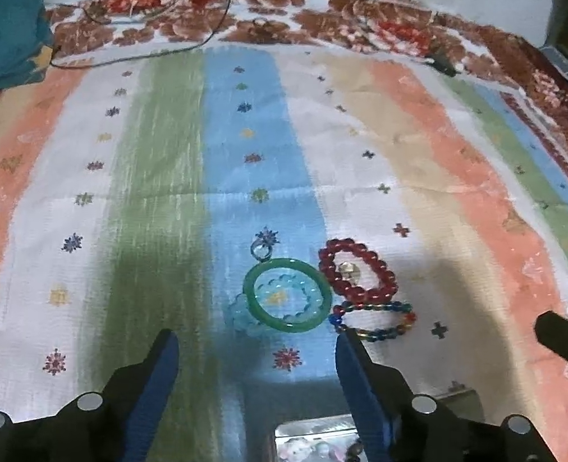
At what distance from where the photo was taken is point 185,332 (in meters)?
0.255

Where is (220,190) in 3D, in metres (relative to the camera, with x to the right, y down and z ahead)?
(-0.067, -0.044, 0.363)

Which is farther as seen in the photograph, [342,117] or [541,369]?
[342,117]

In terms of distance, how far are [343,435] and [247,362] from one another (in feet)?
0.306

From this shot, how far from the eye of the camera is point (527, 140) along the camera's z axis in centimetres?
60.0

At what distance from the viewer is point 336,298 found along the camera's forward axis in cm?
29.9

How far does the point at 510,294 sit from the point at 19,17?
1045 millimetres

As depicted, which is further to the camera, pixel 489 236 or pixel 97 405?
pixel 489 236

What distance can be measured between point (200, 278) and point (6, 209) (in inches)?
9.85

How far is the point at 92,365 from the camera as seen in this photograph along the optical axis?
0.220 metres

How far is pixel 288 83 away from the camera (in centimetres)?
53.2

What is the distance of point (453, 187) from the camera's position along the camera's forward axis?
41.9 centimetres

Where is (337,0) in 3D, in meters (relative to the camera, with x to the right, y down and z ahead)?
(0.151, -0.609, 0.760)

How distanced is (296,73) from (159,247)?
1.357 ft

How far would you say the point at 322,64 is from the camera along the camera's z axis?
603 millimetres

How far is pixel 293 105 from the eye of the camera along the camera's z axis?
48.7 centimetres

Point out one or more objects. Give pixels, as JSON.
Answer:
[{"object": "pale blue bead bracelet", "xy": [245, 312]}, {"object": "green bangle", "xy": [287, 296]}, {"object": "multicolour bead bracelet", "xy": [375, 321]}, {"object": "small ring", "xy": [262, 248]}, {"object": "red bead bracelet", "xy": [356, 271]}]

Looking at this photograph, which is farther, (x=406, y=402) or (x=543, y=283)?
(x=543, y=283)
